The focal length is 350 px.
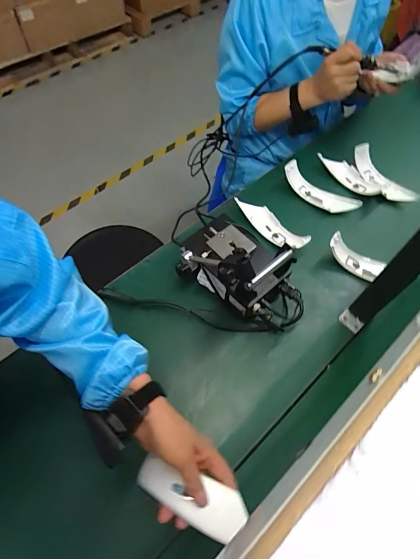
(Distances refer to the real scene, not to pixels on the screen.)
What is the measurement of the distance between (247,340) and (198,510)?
0.291 metres

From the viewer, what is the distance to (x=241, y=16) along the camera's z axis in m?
0.746

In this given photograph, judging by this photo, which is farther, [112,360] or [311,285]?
[311,285]

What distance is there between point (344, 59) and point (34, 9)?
2.117 meters

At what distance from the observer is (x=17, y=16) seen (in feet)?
6.576

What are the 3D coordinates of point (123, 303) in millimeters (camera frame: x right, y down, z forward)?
(-160, 45, 648)

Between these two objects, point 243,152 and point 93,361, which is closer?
point 93,361

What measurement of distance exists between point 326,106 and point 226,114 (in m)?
0.257

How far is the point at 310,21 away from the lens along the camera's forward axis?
75.0cm

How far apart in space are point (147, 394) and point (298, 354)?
0.314 m

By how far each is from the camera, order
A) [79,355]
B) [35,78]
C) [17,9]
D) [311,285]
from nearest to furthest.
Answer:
1. [79,355]
2. [311,285]
3. [17,9]
4. [35,78]

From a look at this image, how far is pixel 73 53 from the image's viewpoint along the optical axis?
235.5 cm

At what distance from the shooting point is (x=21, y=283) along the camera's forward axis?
13.85 inches

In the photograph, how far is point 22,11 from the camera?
6.453 ft

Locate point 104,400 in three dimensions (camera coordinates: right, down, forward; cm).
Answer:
(-12.2, 14.0, 40.5)

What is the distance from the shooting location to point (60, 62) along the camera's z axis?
2.357m

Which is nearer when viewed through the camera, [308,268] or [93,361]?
[93,361]

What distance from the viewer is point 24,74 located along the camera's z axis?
90.07 inches

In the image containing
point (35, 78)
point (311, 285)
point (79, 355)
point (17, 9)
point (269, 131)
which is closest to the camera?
point (79, 355)

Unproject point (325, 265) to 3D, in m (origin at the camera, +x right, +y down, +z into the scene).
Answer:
(0.242, -0.028, 0.733)

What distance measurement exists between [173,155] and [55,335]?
1734 millimetres

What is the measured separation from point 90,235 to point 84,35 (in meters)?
2.025

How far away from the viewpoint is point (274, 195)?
84.4 cm
